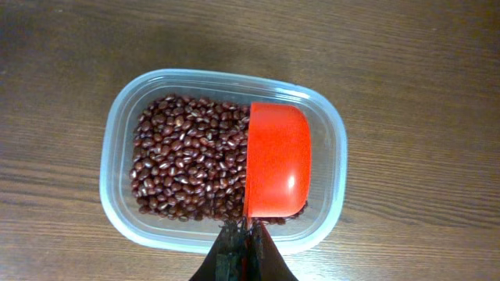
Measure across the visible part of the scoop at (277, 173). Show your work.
Actual span ~ 5.1 cm
Opposite edges: (275, 216), (282, 105)
Span in the image = sqrt((282 - 275)**2 + (216 - 105)**2) = 111 px
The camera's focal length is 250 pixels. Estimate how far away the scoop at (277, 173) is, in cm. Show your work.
Distance = focal length * actual span / span in the image = 250 * 5.1 / 111 = 11.5 cm
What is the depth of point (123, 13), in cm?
23.5
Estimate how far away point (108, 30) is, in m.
0.232
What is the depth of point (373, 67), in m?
0.270
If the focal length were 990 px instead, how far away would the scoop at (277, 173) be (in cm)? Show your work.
Distance = focal length * actual span / span in the image = 990 * 5.1 / 111 = 45.5 cm
